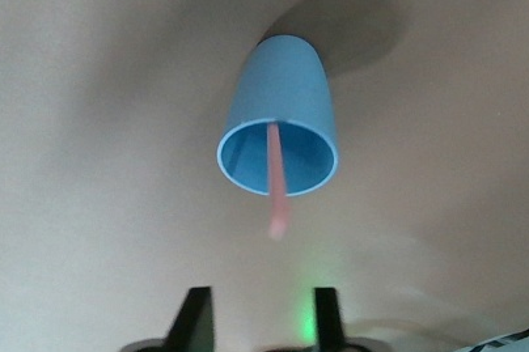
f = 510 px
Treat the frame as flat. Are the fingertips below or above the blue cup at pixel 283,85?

Below

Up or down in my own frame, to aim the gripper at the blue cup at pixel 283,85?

Up

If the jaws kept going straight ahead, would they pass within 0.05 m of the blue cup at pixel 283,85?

No

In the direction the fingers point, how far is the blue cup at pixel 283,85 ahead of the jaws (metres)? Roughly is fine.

0.16 m

